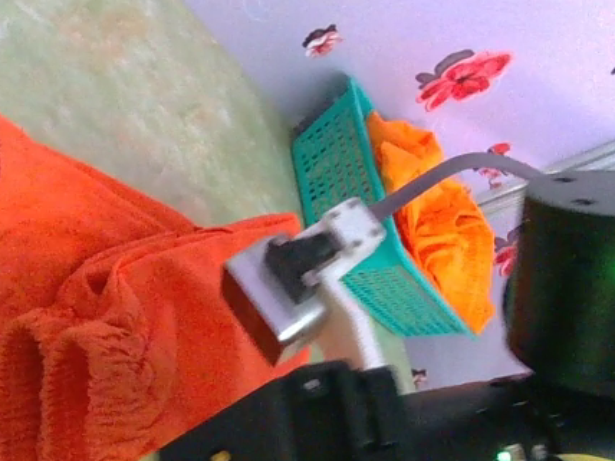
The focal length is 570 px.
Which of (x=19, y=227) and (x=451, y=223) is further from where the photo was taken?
(x=451, y=223)

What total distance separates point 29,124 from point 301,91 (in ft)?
1.481

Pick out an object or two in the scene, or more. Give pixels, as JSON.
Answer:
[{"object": "shorts", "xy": [81, 328]}]

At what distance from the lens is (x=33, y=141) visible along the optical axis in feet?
0.919

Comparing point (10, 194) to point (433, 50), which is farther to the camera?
point (433, 50)

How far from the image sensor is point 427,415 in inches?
7.44

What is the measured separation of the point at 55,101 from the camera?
13.28 inches

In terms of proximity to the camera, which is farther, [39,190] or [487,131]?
[487,131]

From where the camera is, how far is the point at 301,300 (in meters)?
0.204

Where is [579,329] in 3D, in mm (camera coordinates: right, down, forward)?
(82, 30, 176)

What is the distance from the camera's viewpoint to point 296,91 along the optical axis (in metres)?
0.718

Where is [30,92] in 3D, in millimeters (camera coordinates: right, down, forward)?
(-161, -81, 320)

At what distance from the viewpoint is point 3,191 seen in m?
0.251

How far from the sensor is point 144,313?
0.885 feet

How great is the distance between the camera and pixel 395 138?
26.38 inches

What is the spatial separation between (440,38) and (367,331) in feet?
1.883

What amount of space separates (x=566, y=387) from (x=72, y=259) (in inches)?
8.75

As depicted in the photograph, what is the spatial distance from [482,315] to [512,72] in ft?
1.057
